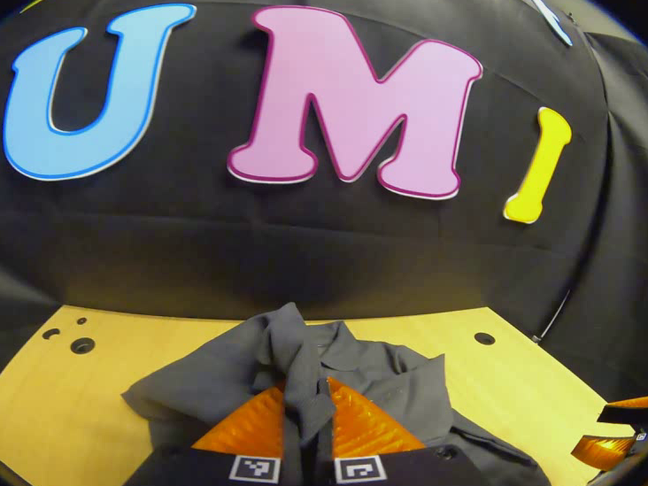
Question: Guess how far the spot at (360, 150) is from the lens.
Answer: 385mm

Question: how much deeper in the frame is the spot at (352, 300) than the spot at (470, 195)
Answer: 75mm

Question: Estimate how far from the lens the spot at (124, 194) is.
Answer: 340mm

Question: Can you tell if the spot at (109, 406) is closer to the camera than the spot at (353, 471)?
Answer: nope

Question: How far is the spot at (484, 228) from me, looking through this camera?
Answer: 526mm

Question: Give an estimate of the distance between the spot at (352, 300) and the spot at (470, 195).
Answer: 325mm

